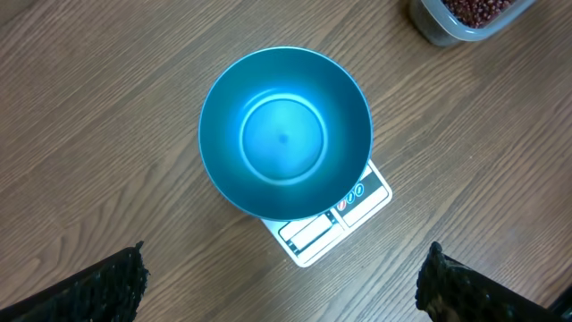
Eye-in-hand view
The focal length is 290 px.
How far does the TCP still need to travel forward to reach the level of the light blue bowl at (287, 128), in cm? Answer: ~25.4 cm
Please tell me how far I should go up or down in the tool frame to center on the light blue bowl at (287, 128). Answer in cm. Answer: 4.4 cm down
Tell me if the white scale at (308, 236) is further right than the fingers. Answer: Yep
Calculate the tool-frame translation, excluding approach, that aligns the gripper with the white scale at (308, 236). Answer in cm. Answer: 2.7 cm right, 17.1 cm down
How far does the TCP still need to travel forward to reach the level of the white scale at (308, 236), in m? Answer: ~0.213 m
